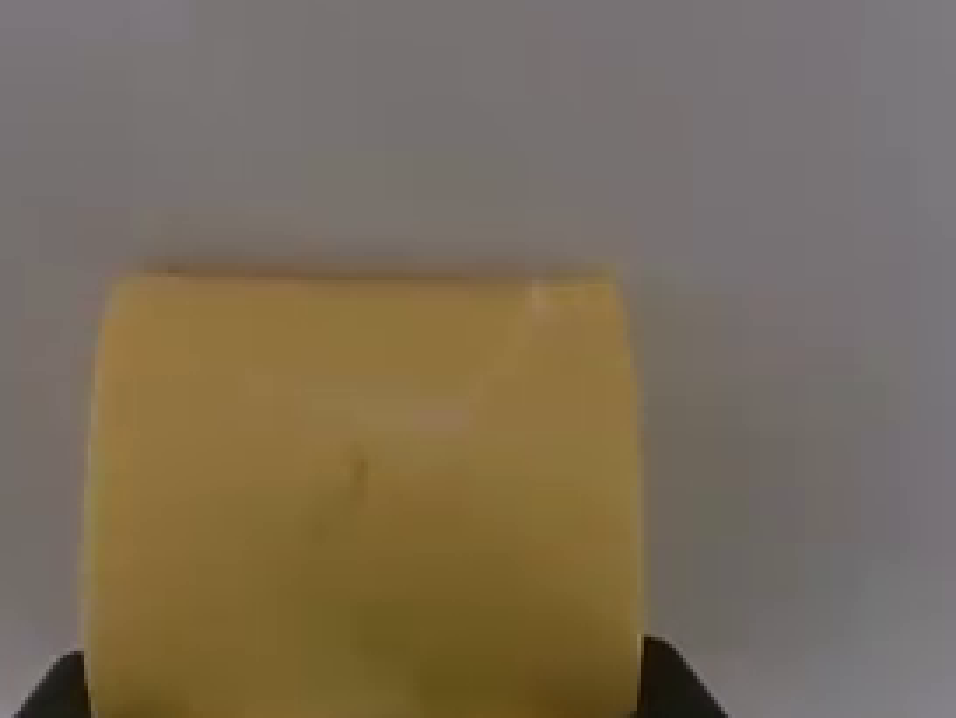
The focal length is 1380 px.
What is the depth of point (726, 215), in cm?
8.2
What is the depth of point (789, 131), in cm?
7.9
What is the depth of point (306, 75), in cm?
7.9
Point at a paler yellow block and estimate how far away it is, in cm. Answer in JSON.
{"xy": [369, 506], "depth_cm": 7.7}
